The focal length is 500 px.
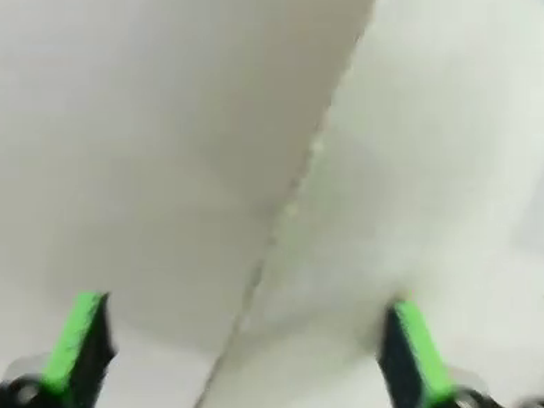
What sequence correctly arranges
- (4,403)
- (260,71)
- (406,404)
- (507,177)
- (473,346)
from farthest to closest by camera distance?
(473,346), (260,71), (507,177), (406,404), (4,403)

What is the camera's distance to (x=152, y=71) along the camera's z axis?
252mm

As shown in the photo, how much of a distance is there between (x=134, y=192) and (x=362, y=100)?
0.19m

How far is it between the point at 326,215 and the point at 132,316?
0.709ft

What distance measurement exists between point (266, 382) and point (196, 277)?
16.8 cm

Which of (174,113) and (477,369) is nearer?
(174,113)

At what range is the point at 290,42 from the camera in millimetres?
256

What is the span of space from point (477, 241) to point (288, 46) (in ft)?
0.49

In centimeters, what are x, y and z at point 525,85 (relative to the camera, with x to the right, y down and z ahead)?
(7.9, -3.5, 13.9)

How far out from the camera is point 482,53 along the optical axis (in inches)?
4.79

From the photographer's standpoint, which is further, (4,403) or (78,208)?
(78,208)

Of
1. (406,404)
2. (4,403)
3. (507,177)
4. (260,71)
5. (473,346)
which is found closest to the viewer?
(4,403)

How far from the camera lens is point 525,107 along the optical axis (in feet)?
0.47

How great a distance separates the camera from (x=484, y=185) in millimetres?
146

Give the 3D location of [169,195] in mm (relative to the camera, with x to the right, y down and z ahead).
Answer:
(-57, -4, 275)

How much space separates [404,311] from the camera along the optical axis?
0.447 feet

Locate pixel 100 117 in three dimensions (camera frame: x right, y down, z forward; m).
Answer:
(-0.091, -0.046, 0.256)

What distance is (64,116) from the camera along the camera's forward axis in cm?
25.3

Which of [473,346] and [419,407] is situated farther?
[473,346]

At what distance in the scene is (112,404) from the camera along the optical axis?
316 mm

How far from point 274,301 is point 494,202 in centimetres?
8.4

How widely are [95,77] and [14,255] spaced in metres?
0.12

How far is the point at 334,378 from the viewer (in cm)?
14.5
